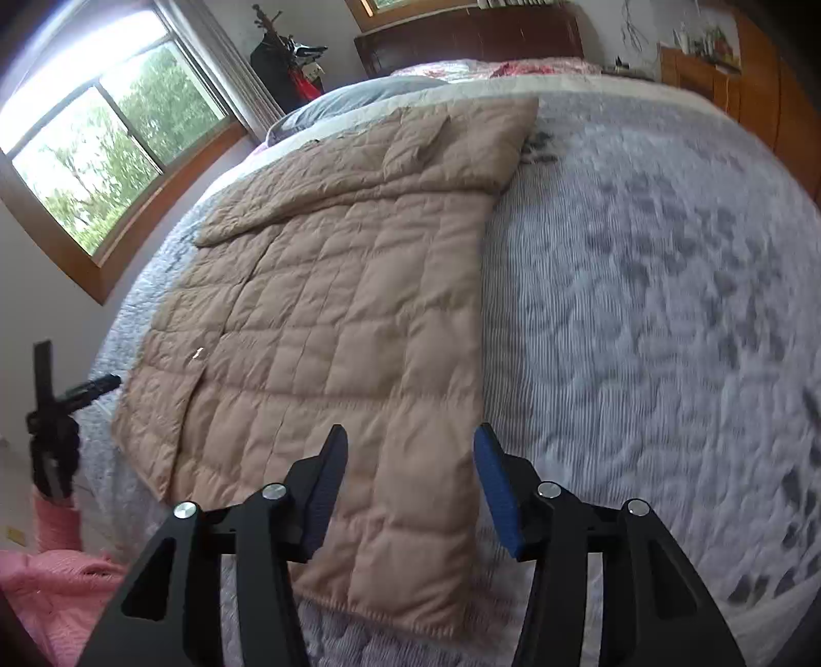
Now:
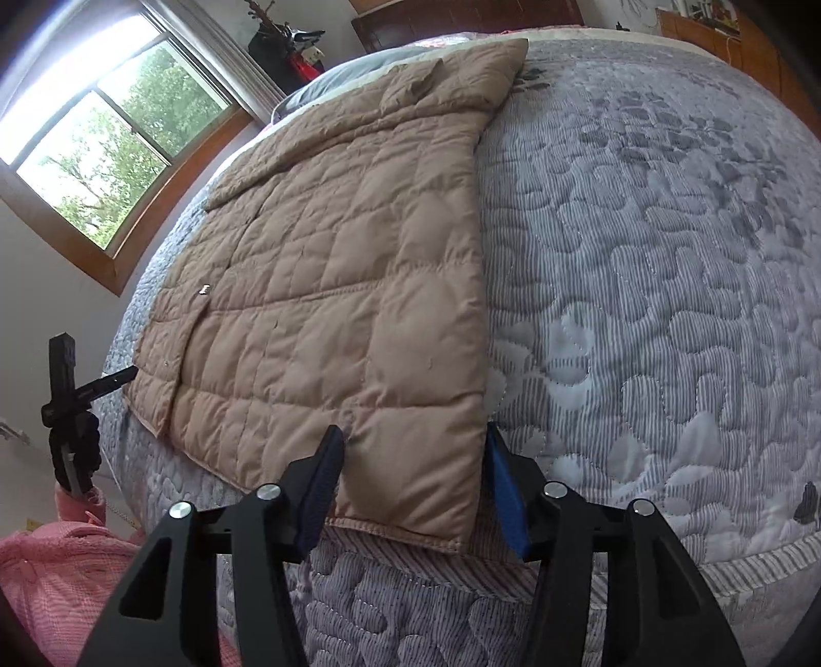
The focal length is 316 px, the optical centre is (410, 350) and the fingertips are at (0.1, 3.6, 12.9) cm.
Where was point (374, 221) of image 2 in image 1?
[379, 335]
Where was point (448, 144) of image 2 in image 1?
[455, 244]
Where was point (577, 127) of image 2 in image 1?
[583, 224]
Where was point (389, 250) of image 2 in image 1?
[394, 372]
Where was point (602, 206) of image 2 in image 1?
[598, 335]
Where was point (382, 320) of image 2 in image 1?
[389, 451]
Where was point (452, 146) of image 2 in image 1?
[460, 248]
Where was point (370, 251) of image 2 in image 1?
[375, 369]
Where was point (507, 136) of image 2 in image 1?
[513, 227]
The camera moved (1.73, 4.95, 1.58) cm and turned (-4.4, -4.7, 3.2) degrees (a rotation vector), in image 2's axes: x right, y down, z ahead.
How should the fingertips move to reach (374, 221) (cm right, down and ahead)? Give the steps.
Match in image 1: (379, 335)
Lens distortion: too large to triangulate
Depth by eye ≈ 17.5 cm
Right of the camera ≈ -2.1 cm
Down from the camera ≈ -7.6 cm
From the fingertips = (right, down, depth) - fingertips = (-2.1, -7.6, 17.5) - (0.1, 3.6, 12.9) = (-2.2, -11.2, 4.6) cm
Between the fingers? no
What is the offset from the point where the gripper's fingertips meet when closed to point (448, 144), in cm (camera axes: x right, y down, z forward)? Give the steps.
Match in image 1: (455, 244)
Lens distortion: too large to triangulate
Depth by eye ≈ 18.4 cm
Right of the camera ≈ 2.6 cm
Down from the camera ≈ -14.2 cm
From the fingertips = (right, down, depth) - fingertips = (2.6, -14.2, 18.4) - (0.1, 3.6, 12.9) = (2.5, -17.8, 5.5) cm
Between the fingers? no
